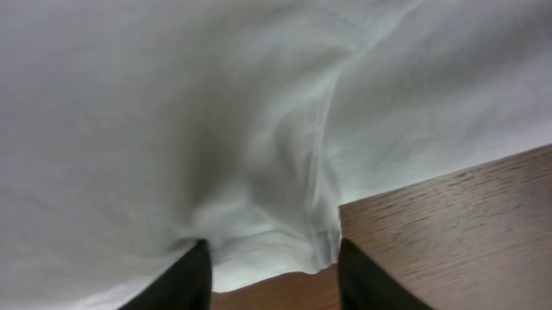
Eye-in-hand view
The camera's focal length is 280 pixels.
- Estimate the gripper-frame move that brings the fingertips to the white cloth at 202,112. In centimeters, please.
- Shift 2.2 centimeters left, 4.7 centimeters up and 1.0 centimeters forward.
